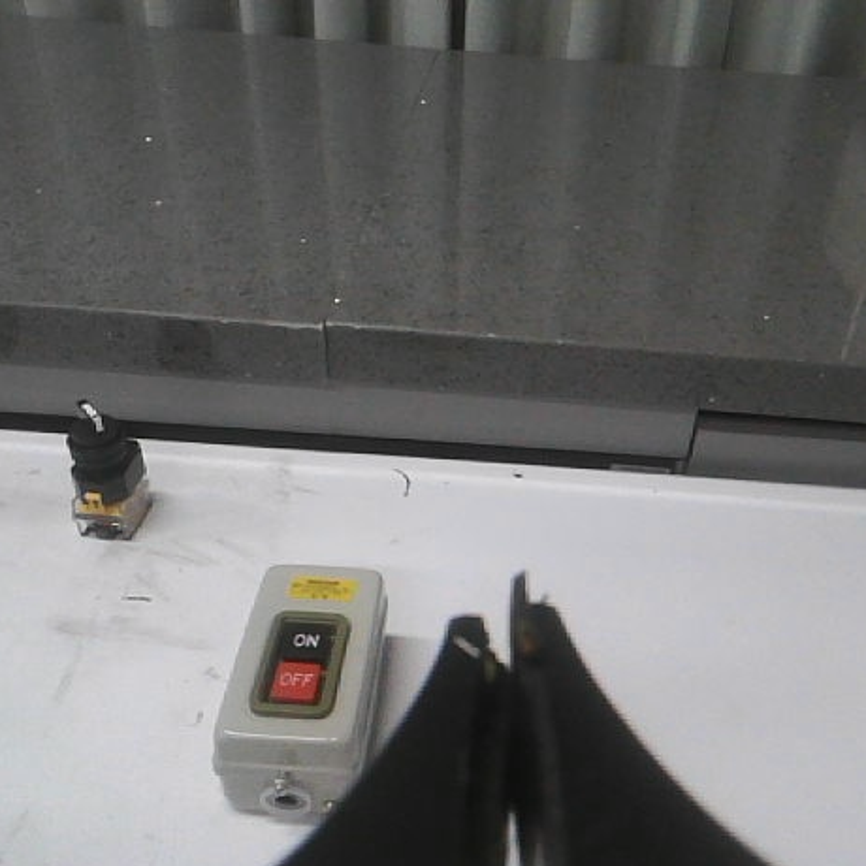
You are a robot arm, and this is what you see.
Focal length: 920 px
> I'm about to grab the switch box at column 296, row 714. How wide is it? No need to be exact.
about 2 in
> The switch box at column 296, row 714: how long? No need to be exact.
about 4 in
